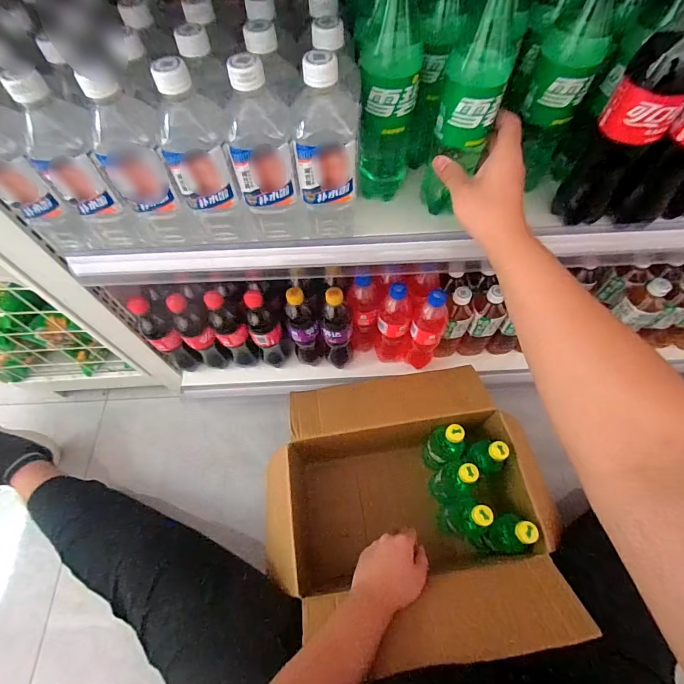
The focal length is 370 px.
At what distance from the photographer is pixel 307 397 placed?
0.732 meters

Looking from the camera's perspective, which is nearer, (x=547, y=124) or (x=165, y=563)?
(x=547, y=124)

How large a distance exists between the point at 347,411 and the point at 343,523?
0.274 metres

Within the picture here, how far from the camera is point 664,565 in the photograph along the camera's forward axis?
24.1cm

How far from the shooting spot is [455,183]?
410mm

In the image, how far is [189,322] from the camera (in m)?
0.672

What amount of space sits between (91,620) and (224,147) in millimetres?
928

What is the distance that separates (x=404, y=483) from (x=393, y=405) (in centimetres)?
21.9

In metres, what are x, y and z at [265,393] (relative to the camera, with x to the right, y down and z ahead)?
(-0.184, 0.123, 0.900)

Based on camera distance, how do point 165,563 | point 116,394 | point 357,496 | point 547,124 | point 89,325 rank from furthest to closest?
point 116,394 > point 357,496 > point 89,325 > point 165,563 > point 547,124

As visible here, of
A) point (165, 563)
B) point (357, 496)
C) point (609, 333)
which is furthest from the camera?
point (357, 496)

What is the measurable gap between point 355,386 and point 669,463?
531 millimetres

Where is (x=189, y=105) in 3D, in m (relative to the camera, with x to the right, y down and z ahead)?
(-0.139, -0.217, 0.341)

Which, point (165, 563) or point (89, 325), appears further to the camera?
point (89, 325)

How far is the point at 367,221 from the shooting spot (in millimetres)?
496

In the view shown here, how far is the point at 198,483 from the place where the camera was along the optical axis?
0.988 meters

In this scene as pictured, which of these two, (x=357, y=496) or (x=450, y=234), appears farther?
(x=357, y=496)

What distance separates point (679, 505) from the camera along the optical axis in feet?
0.840

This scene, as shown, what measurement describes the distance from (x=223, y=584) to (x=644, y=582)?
58.9 centimetres

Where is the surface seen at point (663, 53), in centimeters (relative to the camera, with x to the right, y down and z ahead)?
(27.9, -25.1, 32.3)

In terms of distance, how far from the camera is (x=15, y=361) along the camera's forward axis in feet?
2.608

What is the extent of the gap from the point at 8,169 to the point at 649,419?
2.037 ft

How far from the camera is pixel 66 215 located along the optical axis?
432 mm
